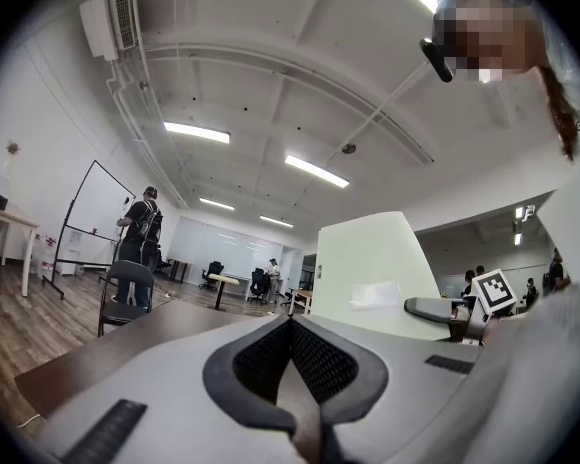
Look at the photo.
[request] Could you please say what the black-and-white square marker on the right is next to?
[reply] Another gripper's dark jaws
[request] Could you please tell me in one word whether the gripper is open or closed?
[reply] Open
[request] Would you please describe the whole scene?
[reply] This is a large indoor room with white walls, a wood-look floor and long ceiling lights, seen past a gripper in the foreground. A person in dark clothing stands on the left near a whiteboard and a folding chair, and more people are in the background. A pale upright panel stands right of centre, and a person with a blurred face is at the upper right.
[request] Which is nearer in depth, the spot near (373, 271) or the point at (216, 158)?
[reply] spot near (373, 271)
